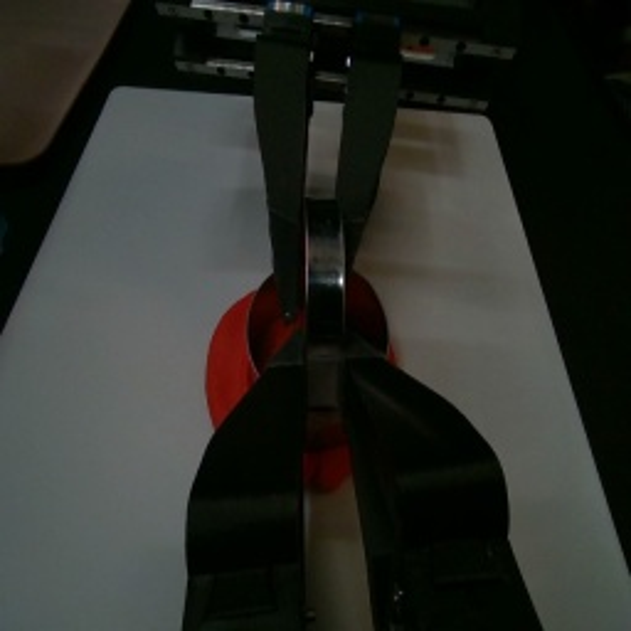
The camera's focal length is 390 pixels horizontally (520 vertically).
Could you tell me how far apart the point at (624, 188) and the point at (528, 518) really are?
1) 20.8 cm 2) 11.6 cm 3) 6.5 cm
1) 20.8 cm

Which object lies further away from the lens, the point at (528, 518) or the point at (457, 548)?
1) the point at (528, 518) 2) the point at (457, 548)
1) the point at (528, 518)

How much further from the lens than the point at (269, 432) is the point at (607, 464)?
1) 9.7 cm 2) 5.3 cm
1) 9.7 cm

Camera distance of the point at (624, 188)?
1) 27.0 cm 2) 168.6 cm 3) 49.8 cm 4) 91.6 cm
1) 27.0 cm

